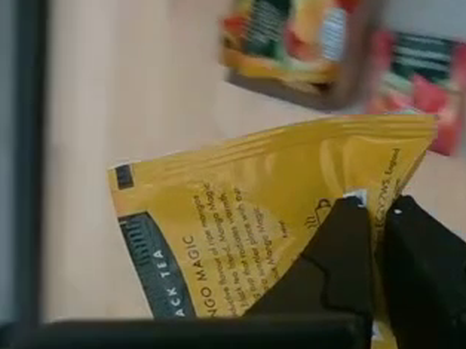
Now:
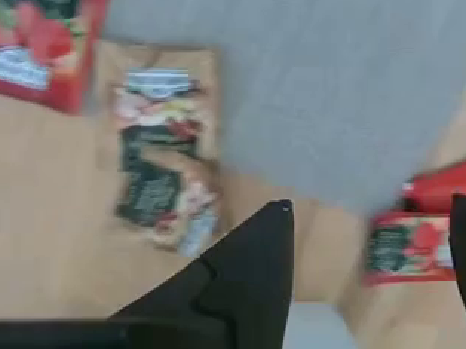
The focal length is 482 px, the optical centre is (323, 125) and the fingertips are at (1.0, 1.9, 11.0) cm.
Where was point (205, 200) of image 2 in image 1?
out of view
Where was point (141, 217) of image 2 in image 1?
out of view
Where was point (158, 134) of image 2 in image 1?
out of view
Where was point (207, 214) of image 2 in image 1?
out of view
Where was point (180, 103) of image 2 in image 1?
out of view
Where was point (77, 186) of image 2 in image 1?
[455, 217]
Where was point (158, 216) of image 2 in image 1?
out of view
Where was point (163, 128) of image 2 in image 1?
out of view
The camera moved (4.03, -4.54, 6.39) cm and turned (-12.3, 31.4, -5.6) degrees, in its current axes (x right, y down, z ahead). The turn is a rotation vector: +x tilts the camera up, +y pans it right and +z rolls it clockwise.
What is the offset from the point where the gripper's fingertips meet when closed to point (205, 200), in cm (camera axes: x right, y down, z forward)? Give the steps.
In image 1: out of view, so can't triangulate
Depth ≈ 28.8 cm
Right of the camera = (x − centre x) × depth ÷ focal length = (205 − 323) × 28.8 ÷ 482 = -7.1 cm
Down from the camera = (y − centre y) × depth ÷ focal length = (200 − 125) × 28.8 ÷ 482 = 4.5 cm
Offset = (right, down, depth) − fingertips = (-7.1, 4.5, 28.8) − (1.0, 1.9, 11.0) = (-8.1, 2.6, 17.8) cm
Between the fingers? no
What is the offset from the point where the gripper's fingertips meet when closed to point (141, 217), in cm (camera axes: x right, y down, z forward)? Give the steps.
In image 1: out of view, so can't triangulate
Depth ≈ 28.2 cm
Right of the camera = (x − centre x) × depth ÷ focal length = (141 − 323) × 28.2 ÷ 482 = -10.6 cm
Down from the camera = (y − centre y) × depth ÷ focal length = (217 − 125) × 28.2 ÷ 482 = 5.4 cm
Offset = (right, down, depth) − fingertips = (-10.6, 5.4, 28.2) − (1.0, 1.9, 11.0) = (-11.6, 3.5, 17.2) cm
Between the fingers? no
